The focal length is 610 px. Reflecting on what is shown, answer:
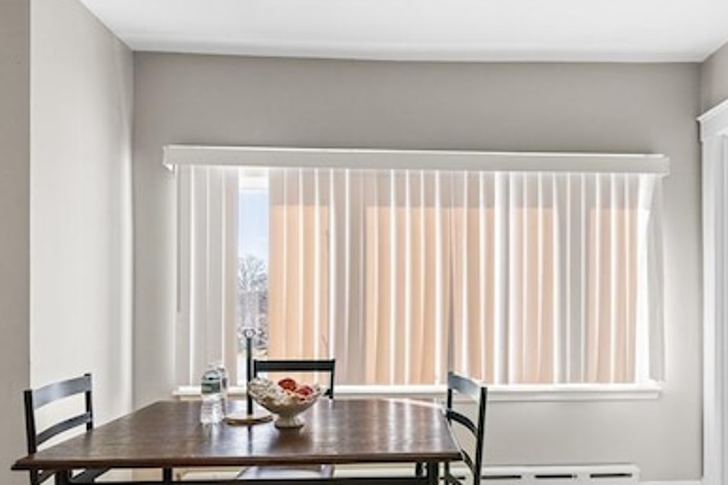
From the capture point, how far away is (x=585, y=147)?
11.8 feet

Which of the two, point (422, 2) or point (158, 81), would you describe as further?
point (158, 81)

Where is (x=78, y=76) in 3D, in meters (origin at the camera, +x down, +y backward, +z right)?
(-0.79, -3.20, -1.36)

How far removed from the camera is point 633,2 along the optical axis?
2.95 metres

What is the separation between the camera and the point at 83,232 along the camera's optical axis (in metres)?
3.18

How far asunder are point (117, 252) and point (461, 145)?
2.03 meters

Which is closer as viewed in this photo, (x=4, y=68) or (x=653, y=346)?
(x=4, y=68)

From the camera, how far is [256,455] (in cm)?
174

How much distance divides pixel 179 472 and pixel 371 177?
192cm

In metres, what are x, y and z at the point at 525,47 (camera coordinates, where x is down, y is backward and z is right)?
(-1.10, -3.48, 0.93)

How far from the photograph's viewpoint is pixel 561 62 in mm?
3640

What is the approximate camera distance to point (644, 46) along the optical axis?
11.2 ft

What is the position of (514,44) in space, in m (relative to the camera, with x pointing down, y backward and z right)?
(-1.10, -3.44, 0.86)

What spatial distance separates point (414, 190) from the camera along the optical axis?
143 inches

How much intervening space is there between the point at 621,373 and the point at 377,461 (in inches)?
91.5

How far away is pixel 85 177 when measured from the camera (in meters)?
3.22

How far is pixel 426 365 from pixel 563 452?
97cm

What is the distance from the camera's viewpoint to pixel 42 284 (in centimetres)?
281

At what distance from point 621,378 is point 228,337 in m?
2.35

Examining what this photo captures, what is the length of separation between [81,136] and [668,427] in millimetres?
3591
